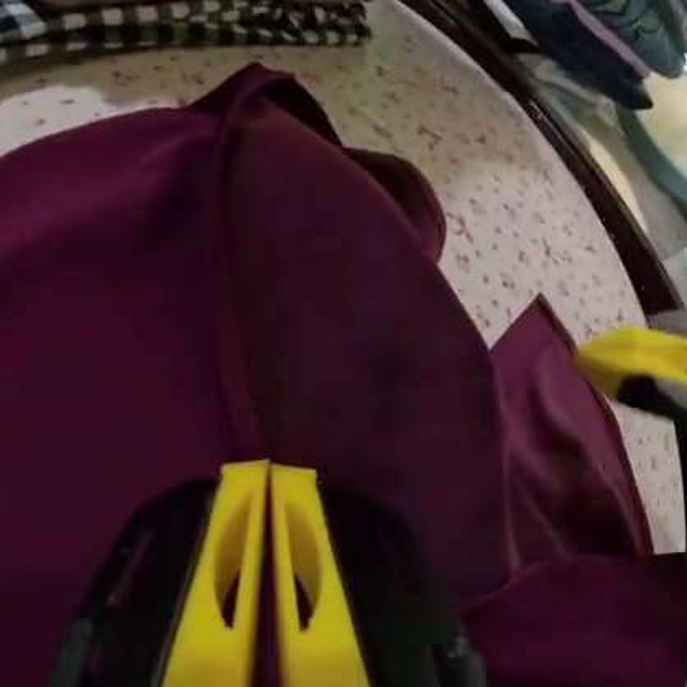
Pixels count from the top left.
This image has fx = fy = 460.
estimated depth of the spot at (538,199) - 41.9 cm
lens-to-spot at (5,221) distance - 15.1 cm
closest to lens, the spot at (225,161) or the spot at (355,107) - the spot at (225,161)
